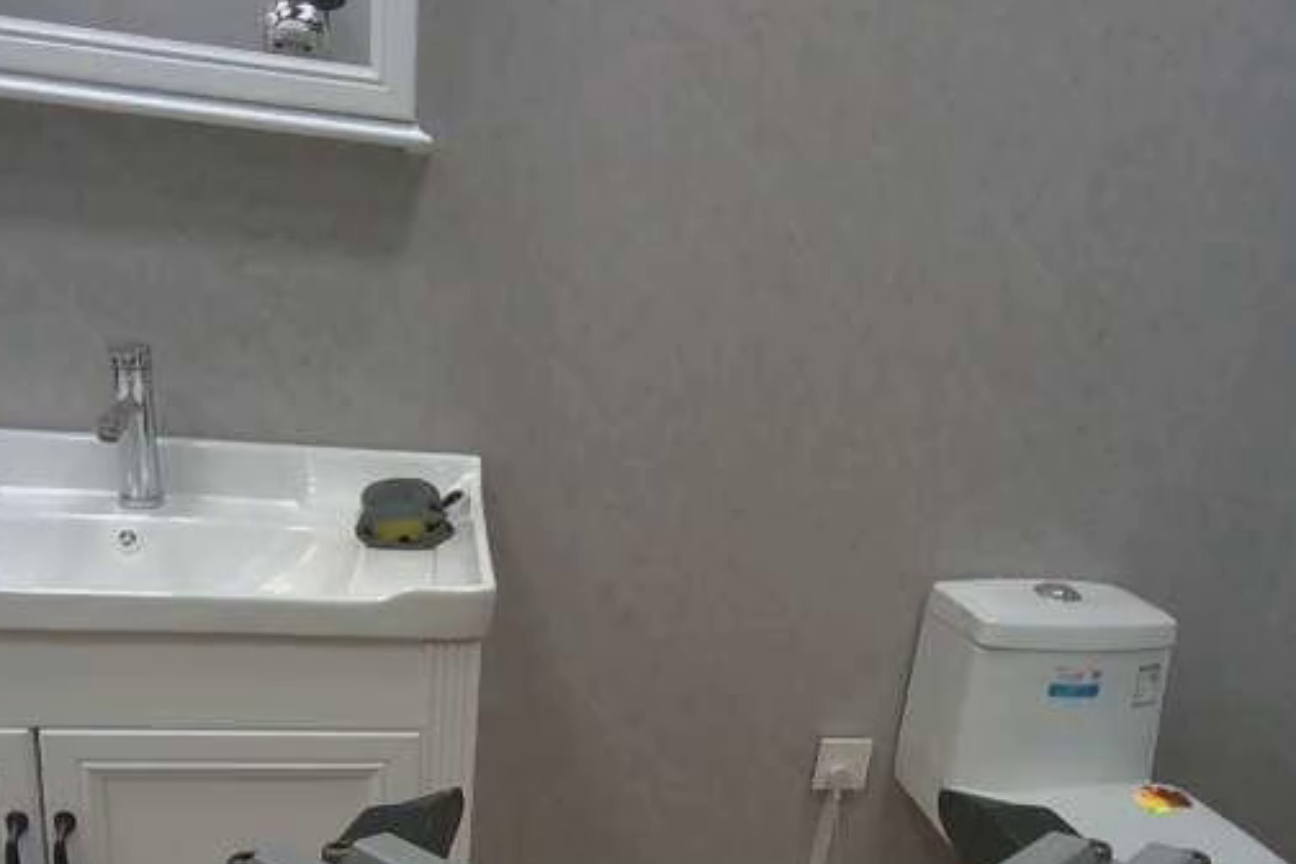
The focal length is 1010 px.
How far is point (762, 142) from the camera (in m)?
1.28
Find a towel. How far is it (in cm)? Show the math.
Position in the image: (410, 510)
Edges: (358, 514), (448, 514)
Span in pixels = 448 - 358 = 90 px
Real span ≈ 10.4 cm
Depth = focal length * real span / span in pixels = 1010 * 10.4 / 90 = 116.7 cm
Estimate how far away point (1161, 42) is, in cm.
134.0
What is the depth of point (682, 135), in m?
1.26
